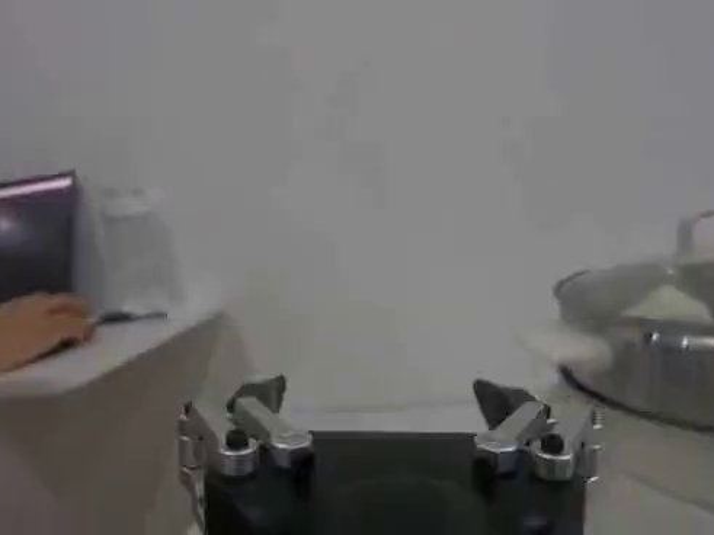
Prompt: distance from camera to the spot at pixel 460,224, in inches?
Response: 28.4 inches.

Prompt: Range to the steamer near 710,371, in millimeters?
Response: 295 millimeters.

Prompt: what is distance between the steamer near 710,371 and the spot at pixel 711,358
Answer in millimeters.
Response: 9 millimeters.

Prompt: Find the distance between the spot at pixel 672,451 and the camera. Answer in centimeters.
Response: 32.6 centimeters.

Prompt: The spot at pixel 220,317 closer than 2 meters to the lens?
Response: Yes.

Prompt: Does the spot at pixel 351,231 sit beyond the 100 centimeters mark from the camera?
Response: No.

